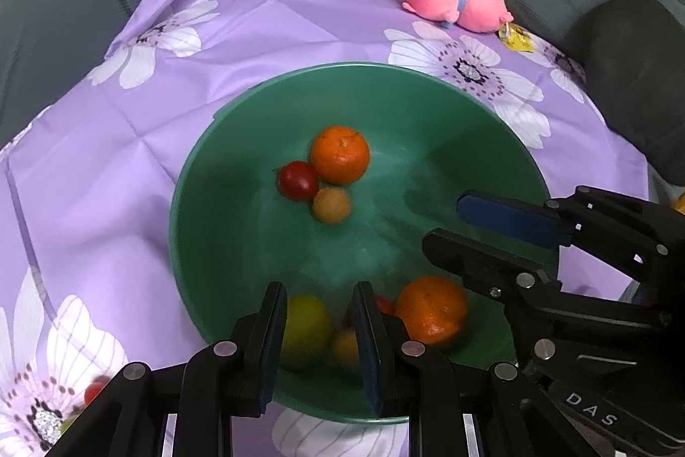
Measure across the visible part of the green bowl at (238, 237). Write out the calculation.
Physical span ≈ 14.8 cm
Edges: (323, 66), (372, 284)
Apparent span = √((372 - 323)² + (284 - 66)²) = 223 px
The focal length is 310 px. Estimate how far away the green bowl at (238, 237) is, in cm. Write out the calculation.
Distance = focal length × physical span / apparent span = 310 × 14.8 / 223 = 20.6 cm
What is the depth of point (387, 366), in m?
0.073
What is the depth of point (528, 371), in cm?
6.7
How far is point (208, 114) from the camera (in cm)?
25.0
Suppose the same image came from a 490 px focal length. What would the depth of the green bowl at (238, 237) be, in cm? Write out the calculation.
Distance = focal length × physical span / apparent span = 490 × 14.8 / 223 = 32.5 cm
